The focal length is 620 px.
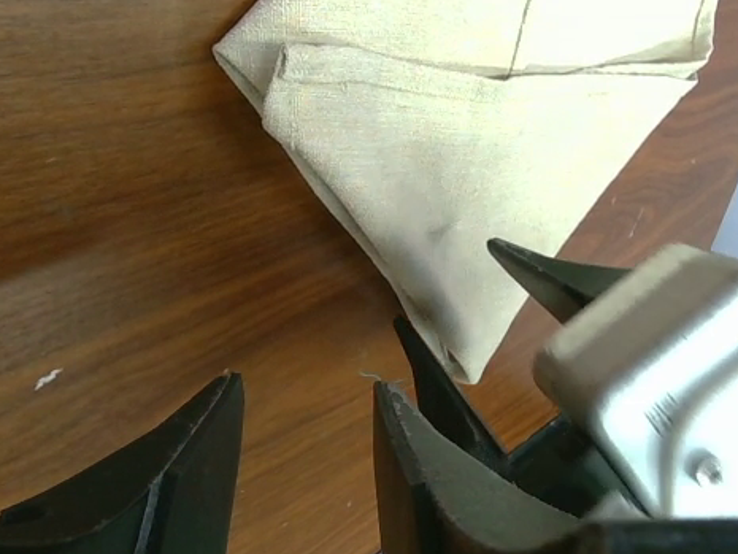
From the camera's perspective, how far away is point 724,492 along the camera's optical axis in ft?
0.47

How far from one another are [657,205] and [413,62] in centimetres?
33.2

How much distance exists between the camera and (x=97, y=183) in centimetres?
16.7

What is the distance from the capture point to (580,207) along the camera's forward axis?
350 mm

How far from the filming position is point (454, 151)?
0.860ft

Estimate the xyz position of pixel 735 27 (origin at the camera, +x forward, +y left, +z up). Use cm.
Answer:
(44.3, -25.6, 17.4)

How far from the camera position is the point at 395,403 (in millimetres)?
122

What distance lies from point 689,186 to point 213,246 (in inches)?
17.87

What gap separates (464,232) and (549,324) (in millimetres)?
175

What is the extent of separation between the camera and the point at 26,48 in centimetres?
14.1

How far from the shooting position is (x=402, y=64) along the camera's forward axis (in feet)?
0.72

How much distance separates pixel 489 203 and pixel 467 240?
0.066 feet

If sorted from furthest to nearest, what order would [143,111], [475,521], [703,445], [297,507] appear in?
[297,507] > [143,111] > [703,445] > [475,521]

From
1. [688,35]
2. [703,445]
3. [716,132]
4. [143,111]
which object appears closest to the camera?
[703,445]

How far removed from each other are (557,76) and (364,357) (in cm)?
15.9

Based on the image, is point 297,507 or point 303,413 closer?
point 303,413

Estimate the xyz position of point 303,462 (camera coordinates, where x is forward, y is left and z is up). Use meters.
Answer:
(0.296, 0.032, -0.090)

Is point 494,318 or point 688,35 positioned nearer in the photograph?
point 494,318

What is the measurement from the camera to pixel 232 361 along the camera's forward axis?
0.23 meters

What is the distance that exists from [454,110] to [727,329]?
0.14 meters

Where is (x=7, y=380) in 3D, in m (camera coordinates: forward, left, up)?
(0.172, 0.104, -0.030)

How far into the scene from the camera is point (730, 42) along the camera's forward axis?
450 mm

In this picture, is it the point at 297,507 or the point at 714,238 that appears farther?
the point at 714,238
